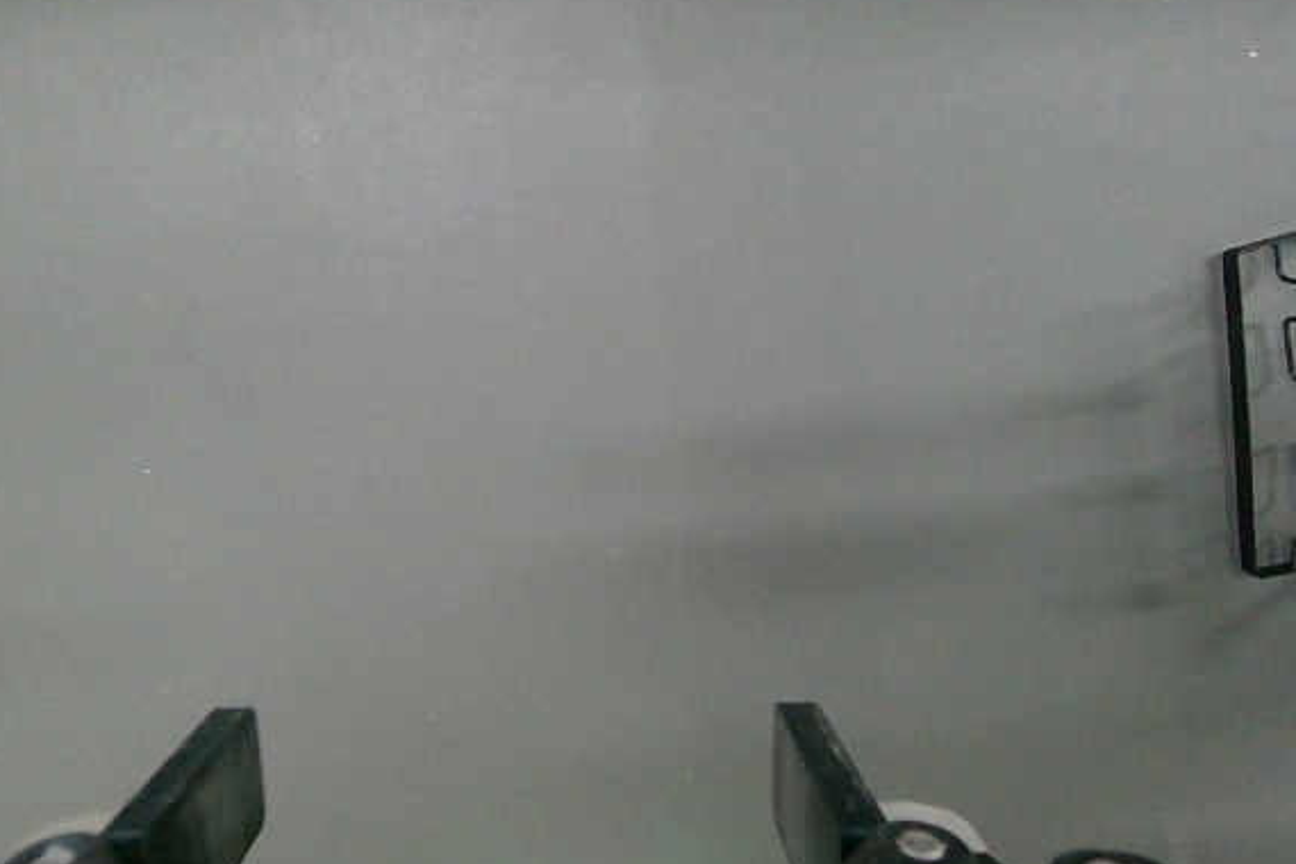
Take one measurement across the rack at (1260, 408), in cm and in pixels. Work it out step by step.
Physical span ≈ 22.8 cm
Edge pixels: (1257, 242), (1257, 576)
Span in pixels = 576 − 242 = 334 px
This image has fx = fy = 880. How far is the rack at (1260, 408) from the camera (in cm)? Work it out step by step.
Depth = focal length × physical span ÷ span in pixels = 880 × 22.8 ÷ 334 = 60.1 cm
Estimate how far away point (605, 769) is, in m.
0.65
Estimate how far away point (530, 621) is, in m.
0.62
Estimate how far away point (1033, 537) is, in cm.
60.3
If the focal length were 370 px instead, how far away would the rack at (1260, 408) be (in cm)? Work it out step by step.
Depth = focal length × physical span ÷ span in pixels = 370 × 22.8 ÷ 334 = 25.3 cm
